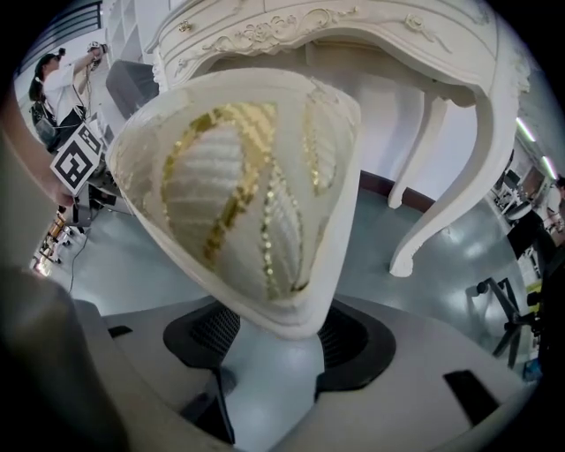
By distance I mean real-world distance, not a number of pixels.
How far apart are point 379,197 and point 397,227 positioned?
0.643 ft

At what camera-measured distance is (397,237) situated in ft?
1.51

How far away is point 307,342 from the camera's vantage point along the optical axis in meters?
0.29

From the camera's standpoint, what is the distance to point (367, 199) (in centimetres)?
60.5

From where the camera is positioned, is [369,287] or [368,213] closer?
[369,287]

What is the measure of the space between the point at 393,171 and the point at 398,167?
1.35 inches

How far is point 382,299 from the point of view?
13.23 inches

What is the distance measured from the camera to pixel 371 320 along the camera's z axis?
0.05 meters

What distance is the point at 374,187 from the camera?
0.62 meters

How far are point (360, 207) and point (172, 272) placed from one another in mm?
850

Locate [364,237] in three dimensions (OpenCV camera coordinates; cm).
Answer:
(33.0, 4.3, 48.1)

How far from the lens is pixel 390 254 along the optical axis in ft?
1.39

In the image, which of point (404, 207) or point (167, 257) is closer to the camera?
point (167, 257)

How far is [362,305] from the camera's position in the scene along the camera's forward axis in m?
0.06

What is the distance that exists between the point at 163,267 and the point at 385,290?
826 mm

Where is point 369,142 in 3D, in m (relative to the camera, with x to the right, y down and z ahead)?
(0.408, -0.384, 0.492)
